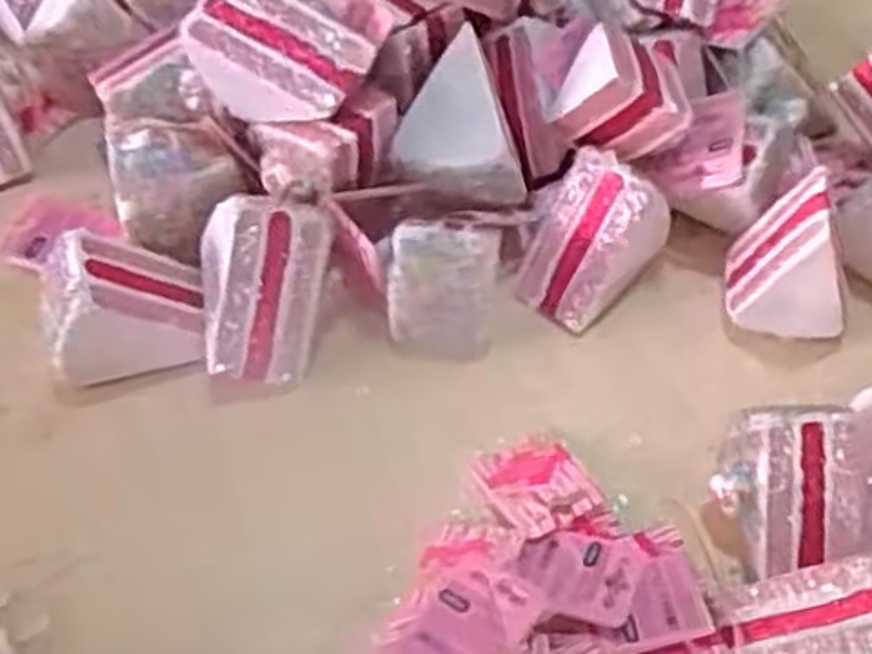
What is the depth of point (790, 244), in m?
0.583
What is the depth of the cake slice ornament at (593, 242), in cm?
61.5
